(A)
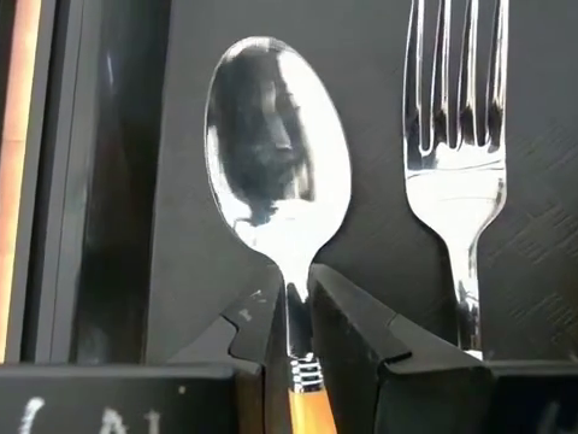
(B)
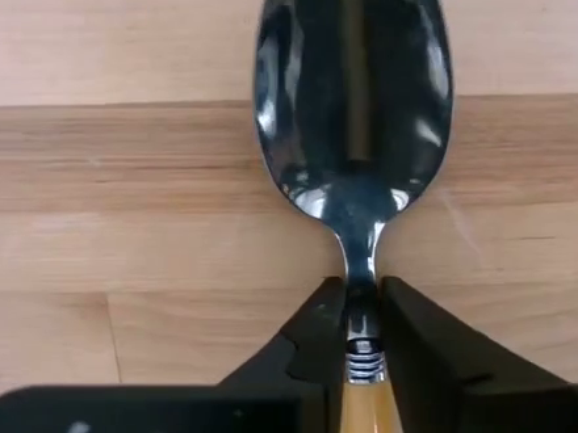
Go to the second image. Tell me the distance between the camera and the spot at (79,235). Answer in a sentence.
Along the camera's viewing axis, the spot at (79,235) is 4.5 inches out.

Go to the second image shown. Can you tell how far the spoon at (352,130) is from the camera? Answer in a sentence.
The image puts the spoon at (352,130) at a depth of 3.5 inches.

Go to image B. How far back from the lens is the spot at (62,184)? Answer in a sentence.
The spot at (62,184) has a depth from the camera of 4.4 inches.

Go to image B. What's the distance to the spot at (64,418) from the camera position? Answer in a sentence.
The distance from the camera to the spot at (64,418) is 1.4 inches.

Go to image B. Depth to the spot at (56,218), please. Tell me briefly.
The depth of the spot at (56,218) is 4.5 inches.

